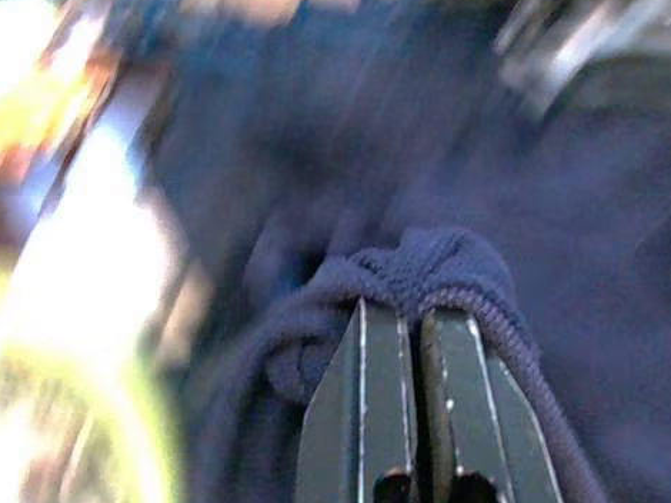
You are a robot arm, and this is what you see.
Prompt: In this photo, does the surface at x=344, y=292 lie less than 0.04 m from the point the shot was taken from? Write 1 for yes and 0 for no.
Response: 0

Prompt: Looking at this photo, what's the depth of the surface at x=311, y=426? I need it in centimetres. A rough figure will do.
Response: About 7 cm.

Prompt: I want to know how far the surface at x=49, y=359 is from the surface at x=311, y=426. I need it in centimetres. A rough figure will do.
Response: About 23 cm.

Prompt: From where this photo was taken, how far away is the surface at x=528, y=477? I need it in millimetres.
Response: About 66 mm.

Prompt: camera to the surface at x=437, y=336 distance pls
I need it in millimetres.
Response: About 84 mm.

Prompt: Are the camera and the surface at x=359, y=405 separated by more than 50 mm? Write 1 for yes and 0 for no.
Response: 1

